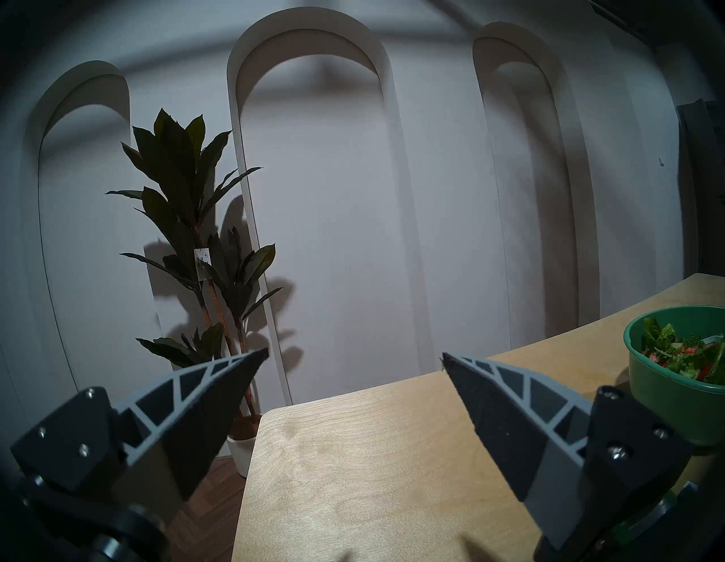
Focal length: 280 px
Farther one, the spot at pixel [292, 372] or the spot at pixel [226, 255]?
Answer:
The spot at pixel [292, 372].
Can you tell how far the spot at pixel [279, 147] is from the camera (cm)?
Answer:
I'd say 139 cm.
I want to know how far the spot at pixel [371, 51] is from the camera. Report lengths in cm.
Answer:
Looks like 135 cm.
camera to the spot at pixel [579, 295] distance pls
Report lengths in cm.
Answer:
The spot at pixel [579, 295] sits about 180 cm away.
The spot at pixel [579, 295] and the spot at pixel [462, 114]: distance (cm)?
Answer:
Estimated: 150 cm.
